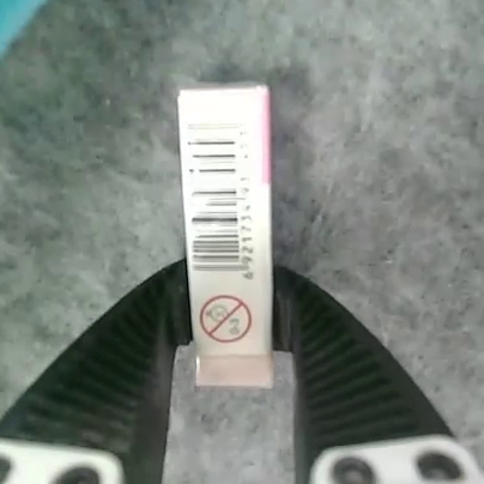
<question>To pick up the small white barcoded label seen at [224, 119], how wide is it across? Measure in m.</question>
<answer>0.017 m</answer>
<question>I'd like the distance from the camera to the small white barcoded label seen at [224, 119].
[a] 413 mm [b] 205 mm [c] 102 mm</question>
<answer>[c] 102 mm</answer>
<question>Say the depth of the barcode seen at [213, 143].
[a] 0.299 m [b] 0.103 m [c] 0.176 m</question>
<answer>[b] 0.103 m</answer>
